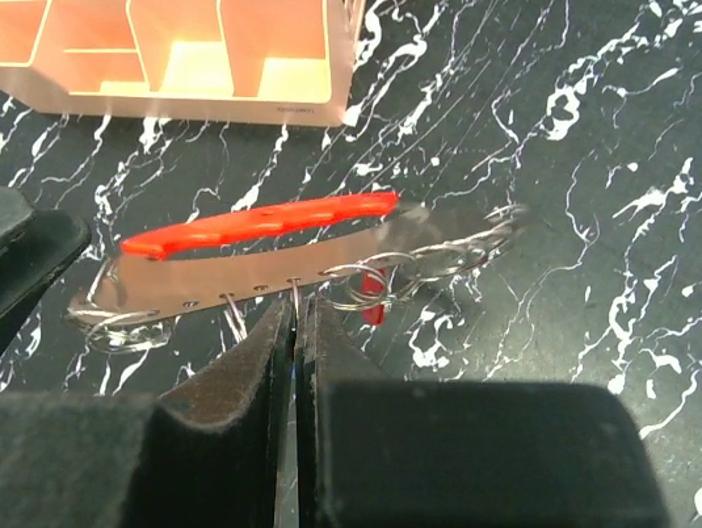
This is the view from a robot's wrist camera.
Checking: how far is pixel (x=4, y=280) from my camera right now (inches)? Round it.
7 in or so.
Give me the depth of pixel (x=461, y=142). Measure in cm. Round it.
It's roughly 40 cm from the lens.
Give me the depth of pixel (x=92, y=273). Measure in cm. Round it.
About 45 cm from the camera.
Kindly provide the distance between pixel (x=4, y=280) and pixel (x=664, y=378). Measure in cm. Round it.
About 36 cm apart.
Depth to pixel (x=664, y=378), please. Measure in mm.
Looks like 335 mm.
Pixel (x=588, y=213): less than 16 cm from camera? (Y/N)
N
